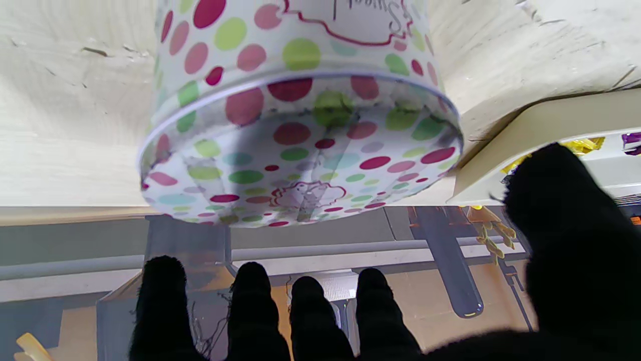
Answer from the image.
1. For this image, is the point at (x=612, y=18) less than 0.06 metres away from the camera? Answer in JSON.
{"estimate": false}
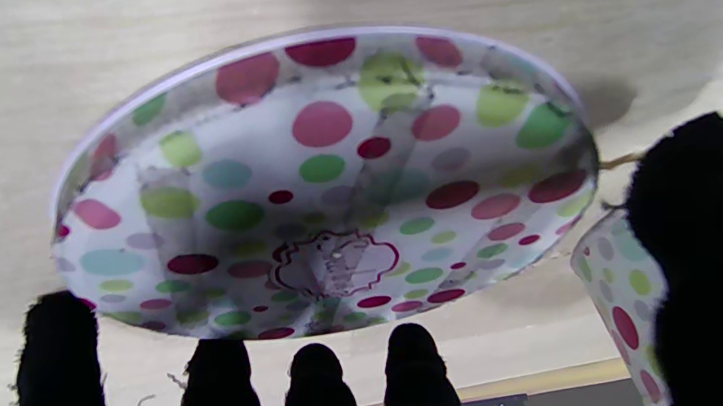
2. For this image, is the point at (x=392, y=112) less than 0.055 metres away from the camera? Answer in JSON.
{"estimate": false}
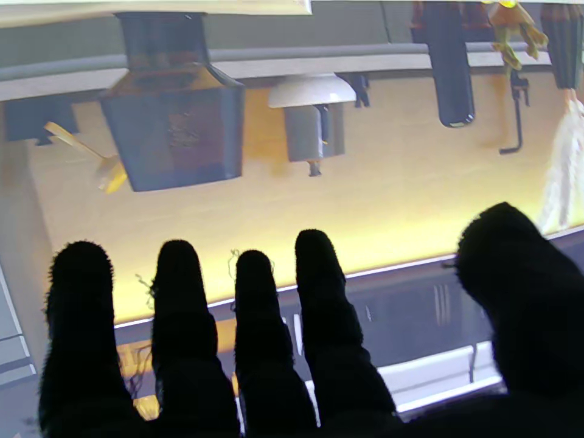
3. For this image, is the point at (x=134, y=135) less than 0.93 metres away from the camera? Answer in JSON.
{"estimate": true}
